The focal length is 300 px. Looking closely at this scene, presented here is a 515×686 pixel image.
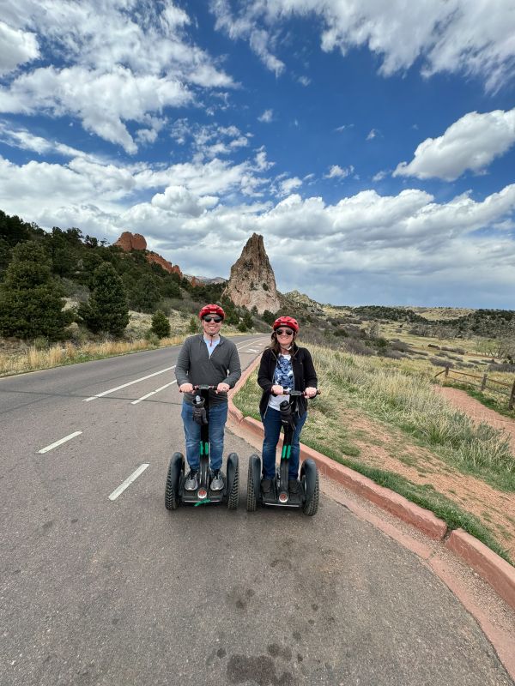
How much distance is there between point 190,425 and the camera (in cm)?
318

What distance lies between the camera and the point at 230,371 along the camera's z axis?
3.30 meters

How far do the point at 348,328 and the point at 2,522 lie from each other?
212ft

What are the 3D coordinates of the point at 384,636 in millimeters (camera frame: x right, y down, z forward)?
(857, 1977, 2041)

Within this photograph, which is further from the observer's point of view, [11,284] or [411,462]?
[11,284]

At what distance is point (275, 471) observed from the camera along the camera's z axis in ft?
11.4

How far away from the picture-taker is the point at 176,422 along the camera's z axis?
20.1 ft

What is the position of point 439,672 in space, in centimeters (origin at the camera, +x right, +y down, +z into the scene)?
(111, 201, 185)

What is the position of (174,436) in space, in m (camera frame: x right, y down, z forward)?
(-1.47, 1.67, 5.38)

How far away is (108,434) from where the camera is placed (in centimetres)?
531

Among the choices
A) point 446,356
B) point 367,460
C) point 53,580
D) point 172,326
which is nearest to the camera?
point 53,580

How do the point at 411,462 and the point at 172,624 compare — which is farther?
the point at 411,462

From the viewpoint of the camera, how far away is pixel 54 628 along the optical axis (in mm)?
1965

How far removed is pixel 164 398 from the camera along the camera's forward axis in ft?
26.2

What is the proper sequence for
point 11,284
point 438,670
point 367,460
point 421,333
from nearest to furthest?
point 438,670 < point 367,460 < point 11,284 < point 421,333

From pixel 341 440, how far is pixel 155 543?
3.50 meters

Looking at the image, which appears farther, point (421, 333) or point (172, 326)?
point (421, 333)

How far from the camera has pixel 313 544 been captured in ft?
9.35

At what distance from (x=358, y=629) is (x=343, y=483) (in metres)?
1.90

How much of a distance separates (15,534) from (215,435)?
1.99 m

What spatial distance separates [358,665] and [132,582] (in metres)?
1.65

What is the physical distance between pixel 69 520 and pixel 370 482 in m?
3.36

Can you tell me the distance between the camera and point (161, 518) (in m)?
3.12
